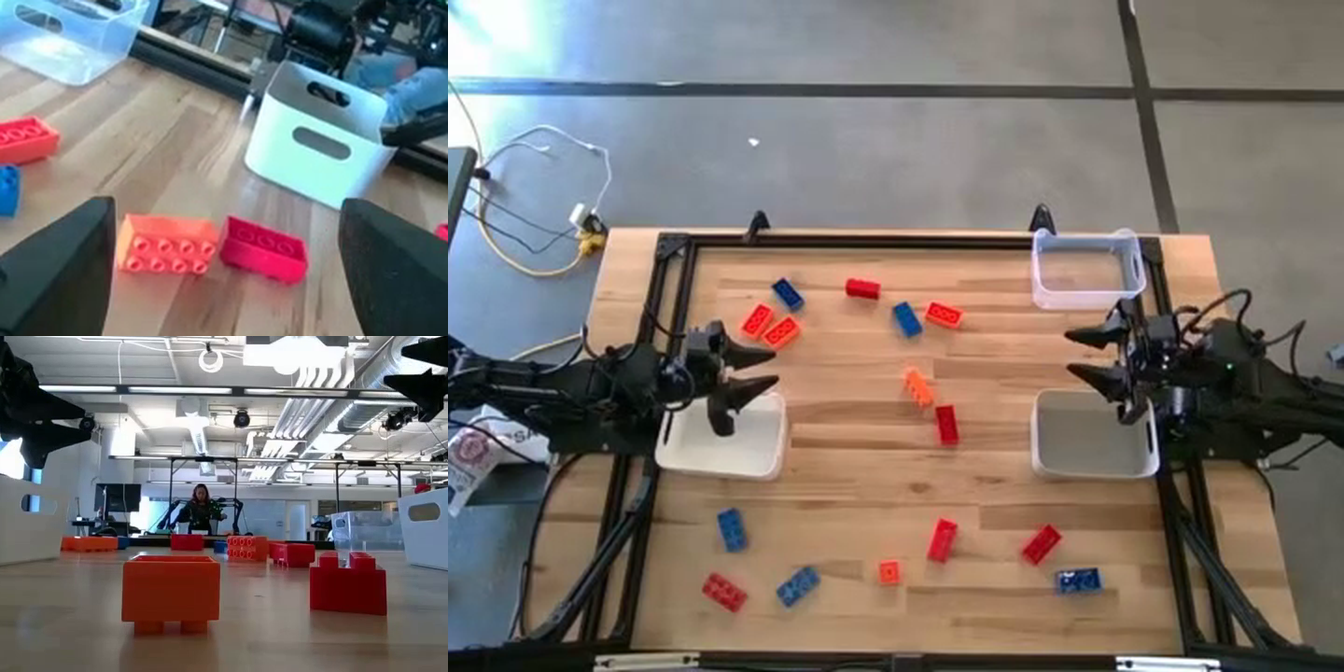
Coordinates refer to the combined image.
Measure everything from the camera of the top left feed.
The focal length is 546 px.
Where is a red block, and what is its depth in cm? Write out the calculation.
Position in the image: (264, 249)
Opposite edges: (257, 273), (272, 228)
Size in the image = √((272 − 257)² + (273 − 228)²) = 47 px
Real size ≈ 3.7 cm
Distance from the camera = focal length × real size ÷ size in the image = 546 × 3.7 ÷ 47 = 43.0 cm
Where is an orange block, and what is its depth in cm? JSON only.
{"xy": [165, 246], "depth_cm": 36.1}
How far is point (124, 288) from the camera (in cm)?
34.2
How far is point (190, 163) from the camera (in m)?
0.531
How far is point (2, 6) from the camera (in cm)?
58.9
